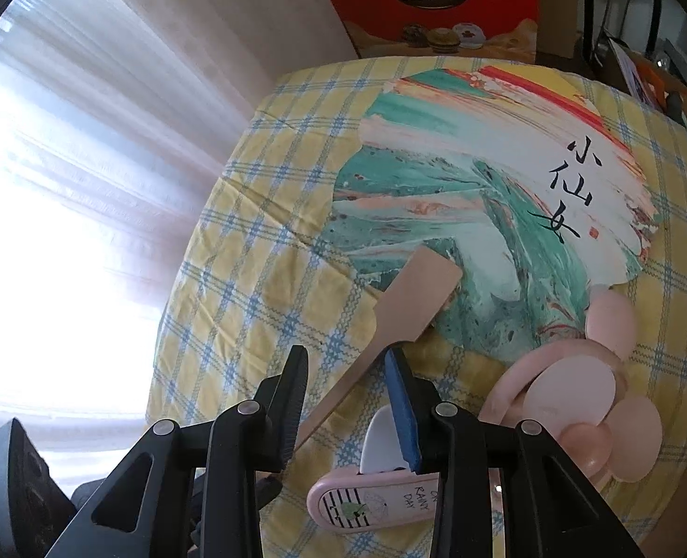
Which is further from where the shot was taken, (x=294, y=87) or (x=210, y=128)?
(x=210, y=128)

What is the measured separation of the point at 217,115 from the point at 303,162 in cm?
14.8

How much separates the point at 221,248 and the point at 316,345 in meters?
0.107

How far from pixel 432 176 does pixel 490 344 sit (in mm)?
92

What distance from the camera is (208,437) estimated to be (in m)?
0.069

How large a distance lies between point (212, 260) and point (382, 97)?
171 millimetres

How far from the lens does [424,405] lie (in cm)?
8.1

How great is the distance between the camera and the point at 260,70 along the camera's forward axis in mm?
226

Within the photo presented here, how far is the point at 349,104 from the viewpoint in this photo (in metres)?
0.187

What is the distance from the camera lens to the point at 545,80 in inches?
4.88

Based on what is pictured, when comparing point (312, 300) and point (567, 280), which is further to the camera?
point (312, 300)

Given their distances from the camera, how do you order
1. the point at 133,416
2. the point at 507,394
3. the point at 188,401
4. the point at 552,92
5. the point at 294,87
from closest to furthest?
1. the point at 507,394
2. the point at 552,92
3. the point at 188,401
4. the point at 294,87
5. the point at 133,416

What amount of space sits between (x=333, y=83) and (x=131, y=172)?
0.251 m

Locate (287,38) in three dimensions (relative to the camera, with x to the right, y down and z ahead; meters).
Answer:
(-0.063, -0.270, 0.236)

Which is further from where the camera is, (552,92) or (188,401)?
(188,401)

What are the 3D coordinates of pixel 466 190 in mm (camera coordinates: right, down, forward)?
(64, -46, 135)

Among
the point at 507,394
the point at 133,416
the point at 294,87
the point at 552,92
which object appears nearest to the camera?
the point at 507,394

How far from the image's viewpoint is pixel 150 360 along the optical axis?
39.8cm

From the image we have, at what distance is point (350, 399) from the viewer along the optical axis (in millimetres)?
131

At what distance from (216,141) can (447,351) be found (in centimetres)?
31.2

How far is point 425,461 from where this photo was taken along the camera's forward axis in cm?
6.3

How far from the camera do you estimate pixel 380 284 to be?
141mm

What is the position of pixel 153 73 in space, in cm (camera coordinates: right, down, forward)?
(-17.4, -18.9, 17.0)
